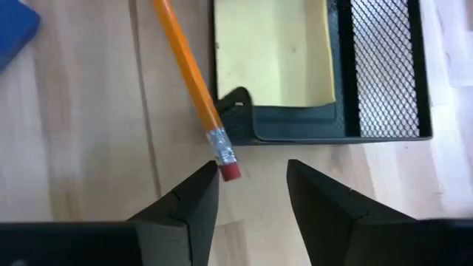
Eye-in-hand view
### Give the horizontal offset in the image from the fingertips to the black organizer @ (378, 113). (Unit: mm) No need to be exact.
About 77 mm to the right, I think.

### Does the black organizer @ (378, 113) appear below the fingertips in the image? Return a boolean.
False.

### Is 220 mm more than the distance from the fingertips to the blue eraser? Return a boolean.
True

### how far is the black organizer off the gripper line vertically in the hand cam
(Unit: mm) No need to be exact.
That's 15 mm up, gripper frame.

